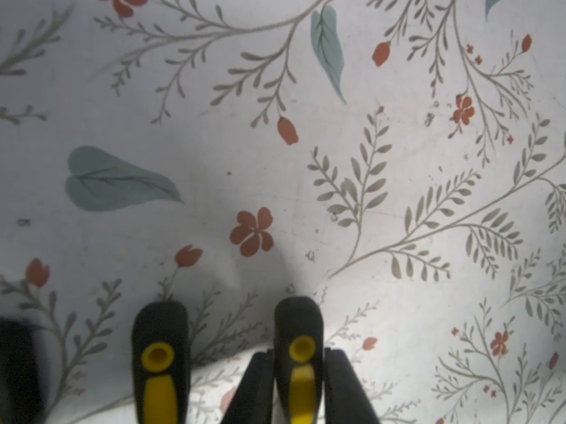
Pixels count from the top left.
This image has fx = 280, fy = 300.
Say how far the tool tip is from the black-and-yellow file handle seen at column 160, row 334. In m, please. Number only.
0.045

